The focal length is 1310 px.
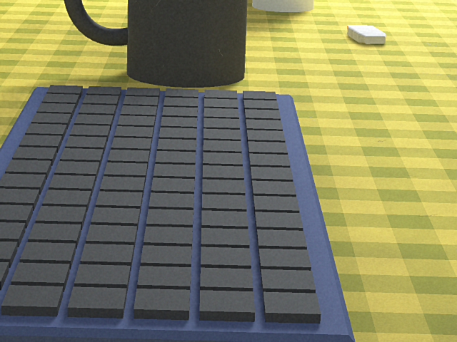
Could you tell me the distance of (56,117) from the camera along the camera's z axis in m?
0.58

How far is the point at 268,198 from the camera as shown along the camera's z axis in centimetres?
48.2

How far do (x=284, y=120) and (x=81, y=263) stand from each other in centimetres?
21.2

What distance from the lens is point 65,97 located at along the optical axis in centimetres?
62.1

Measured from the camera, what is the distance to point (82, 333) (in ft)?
1.21

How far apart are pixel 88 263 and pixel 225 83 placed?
33.2 cm

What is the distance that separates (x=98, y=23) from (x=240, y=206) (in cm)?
46.0

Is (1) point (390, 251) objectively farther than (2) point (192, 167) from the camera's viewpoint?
No

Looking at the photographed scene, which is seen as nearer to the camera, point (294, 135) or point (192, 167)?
point (192, 167)

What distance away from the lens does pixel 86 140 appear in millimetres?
549

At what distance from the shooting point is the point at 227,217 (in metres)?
0.46

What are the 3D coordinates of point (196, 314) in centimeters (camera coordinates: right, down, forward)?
(-0.9, 4.2, 38.2)

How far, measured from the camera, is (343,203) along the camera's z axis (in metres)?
0.54

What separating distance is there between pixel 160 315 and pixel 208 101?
0.26 metres

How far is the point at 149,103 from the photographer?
616mm

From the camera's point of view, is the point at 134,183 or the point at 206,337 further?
the point at 134,183

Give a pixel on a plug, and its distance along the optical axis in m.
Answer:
(366,34), 0.862 m

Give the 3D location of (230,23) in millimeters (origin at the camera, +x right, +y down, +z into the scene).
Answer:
(1, -82, 726)
